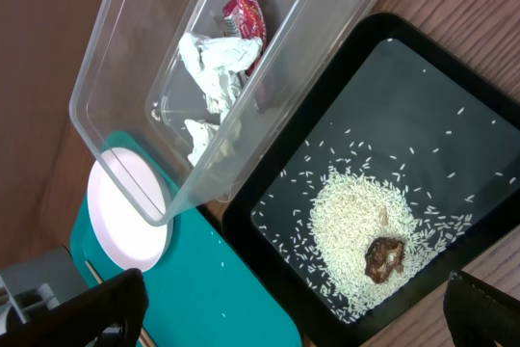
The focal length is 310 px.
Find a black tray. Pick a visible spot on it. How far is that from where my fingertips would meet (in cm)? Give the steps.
Where the fingertips would meet: at (293, 287), depth ≈ 9.5 cm
Black tray: at (383, 38), depth ≈ 27.5 cm
Ahead = object depth - fingertip depth = 27.5 - 9.5 = 18.0 cm
Right of the fingertips ≈ 8.0 cm
Down from the fingertips ≈ -15.3 cm
Straight-line distance = √(ahead² + right² + down²) = √(18.0² + 8.0² + (-15.3)²) = 24.9 cm
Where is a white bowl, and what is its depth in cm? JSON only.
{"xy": [135, 241], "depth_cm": 48.5}
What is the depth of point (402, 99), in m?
0.276
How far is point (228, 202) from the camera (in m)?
0.390
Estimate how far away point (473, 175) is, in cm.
25.8
